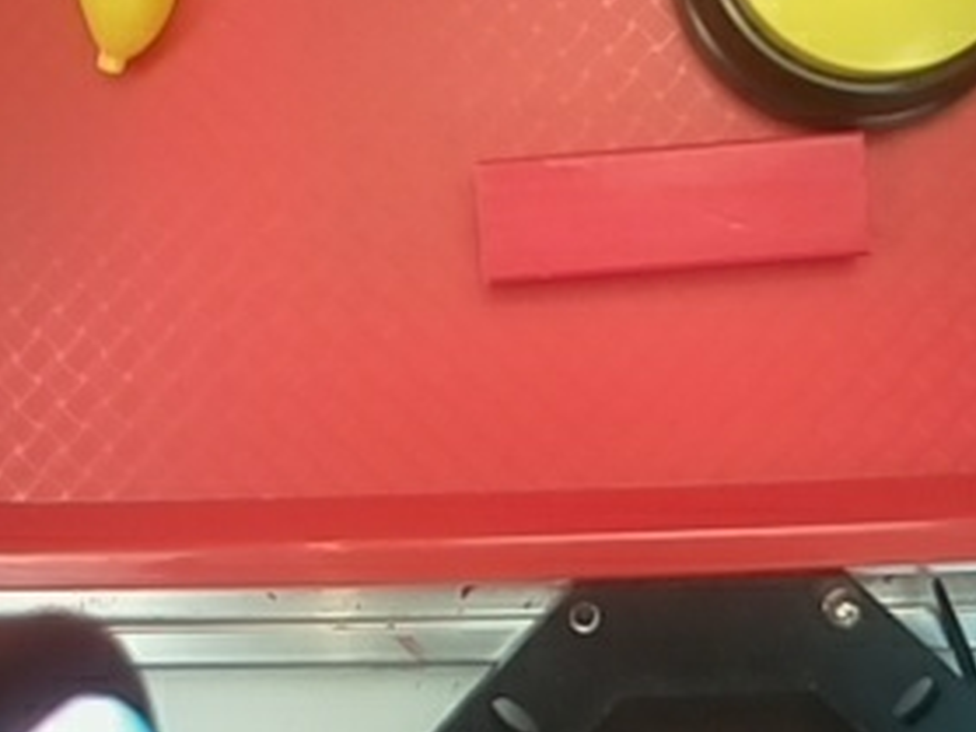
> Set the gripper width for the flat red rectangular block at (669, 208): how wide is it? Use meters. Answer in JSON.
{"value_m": 0.030}
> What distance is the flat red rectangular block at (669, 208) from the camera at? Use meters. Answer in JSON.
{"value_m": 0.287}
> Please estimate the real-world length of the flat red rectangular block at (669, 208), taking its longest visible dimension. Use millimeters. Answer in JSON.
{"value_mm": 97}
